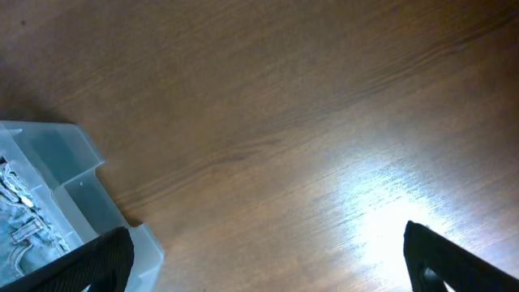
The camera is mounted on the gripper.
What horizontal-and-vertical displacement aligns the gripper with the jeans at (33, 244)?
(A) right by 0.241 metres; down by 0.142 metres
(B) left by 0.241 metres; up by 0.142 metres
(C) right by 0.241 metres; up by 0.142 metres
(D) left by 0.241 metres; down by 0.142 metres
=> D
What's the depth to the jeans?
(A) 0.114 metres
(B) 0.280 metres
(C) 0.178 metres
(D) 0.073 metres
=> B
